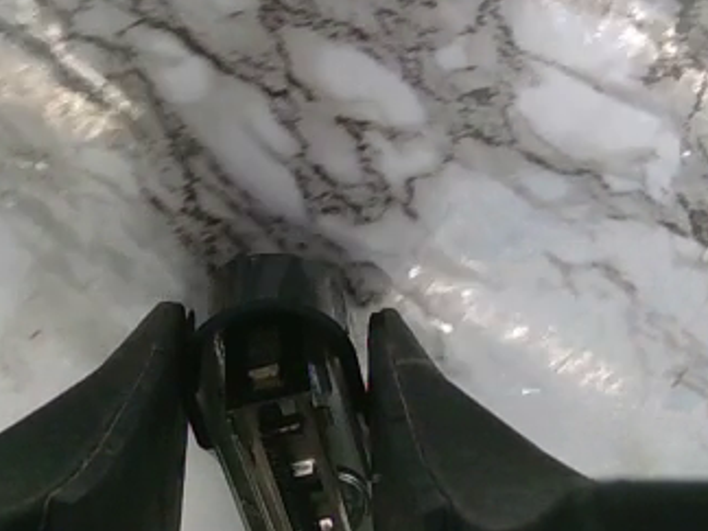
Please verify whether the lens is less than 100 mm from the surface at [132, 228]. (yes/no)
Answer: no
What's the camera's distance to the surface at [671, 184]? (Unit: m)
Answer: 0.154 m
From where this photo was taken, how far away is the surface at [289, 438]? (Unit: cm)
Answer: 13.5 cm
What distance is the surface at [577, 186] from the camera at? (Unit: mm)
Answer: 152 mm
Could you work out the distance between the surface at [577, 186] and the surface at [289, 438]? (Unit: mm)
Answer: 67 mm
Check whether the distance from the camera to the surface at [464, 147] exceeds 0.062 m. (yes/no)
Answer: yes
